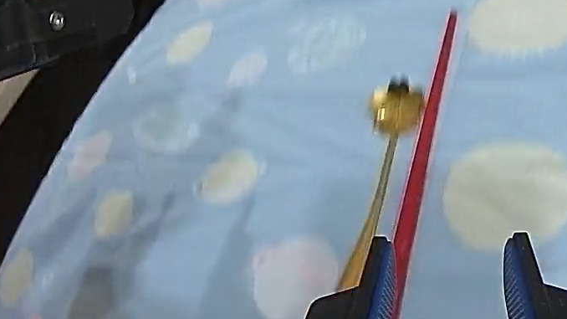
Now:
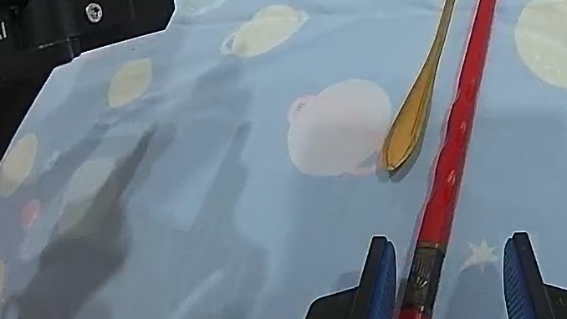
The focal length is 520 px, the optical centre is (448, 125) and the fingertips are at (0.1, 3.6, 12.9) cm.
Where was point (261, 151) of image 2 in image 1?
[229, 298]
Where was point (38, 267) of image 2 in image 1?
out of view
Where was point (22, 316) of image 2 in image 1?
out of view
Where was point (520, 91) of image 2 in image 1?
[446, 252]
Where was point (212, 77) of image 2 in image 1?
[185, 220]
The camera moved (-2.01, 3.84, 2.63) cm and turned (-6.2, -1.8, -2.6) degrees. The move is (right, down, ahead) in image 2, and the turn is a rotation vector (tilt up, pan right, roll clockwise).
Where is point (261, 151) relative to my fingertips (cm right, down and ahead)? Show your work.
Match in image 1: (229, 298)
Lens distortion: too large to triangulate
Depth by eye ≈ 18.7 cm
Right of the camera ≈ -7.0 cm
Down from the camera ≈ 0.9 cm
Offset = (right, down, depth) - fingertips = (-7.0, 0.9, 18.7) - (0.1, 3.6, 12.9) = (-7.1, -2.7, 5.8) cm
Would closing now pinch that exact spot? no
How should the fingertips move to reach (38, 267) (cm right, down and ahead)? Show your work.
Match in image 1: out of view, so can't triangulate
Depth by eye ≈ 18.8 cm
Right of the camera ≈ -20.1 cm
Down from the camera ≈ 6.9 cm
Offset = (right, down, depth) - fingertips = (-20.1, 6.9, 18.8) - (0.1, 3.6, 12.9) = (-20.2, 3.3, 5.9) cm
Would closing now pinch that exact spot? no
